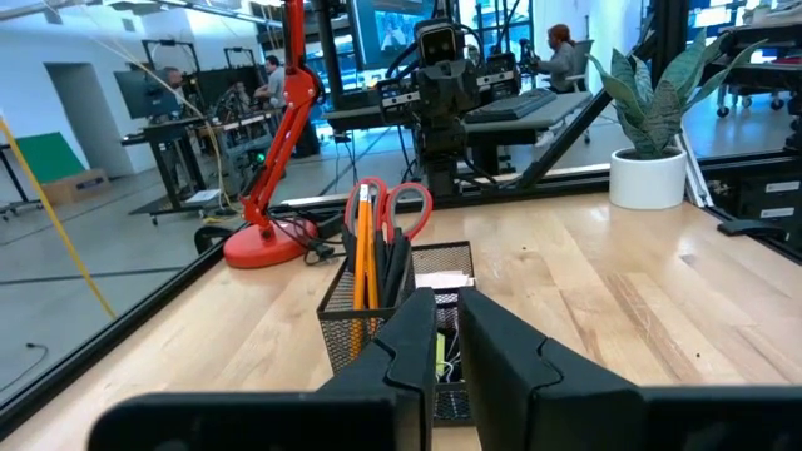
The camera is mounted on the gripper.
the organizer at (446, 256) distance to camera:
16.8 in
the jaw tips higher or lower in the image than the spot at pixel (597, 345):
higher
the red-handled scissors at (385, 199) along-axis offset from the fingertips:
9.4 in
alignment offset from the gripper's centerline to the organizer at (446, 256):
1.3 in to the right / 4.6 in down
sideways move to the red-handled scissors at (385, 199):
1.1 in to the left
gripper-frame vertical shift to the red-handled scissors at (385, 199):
1.5 in down
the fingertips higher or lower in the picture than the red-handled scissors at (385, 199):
lower
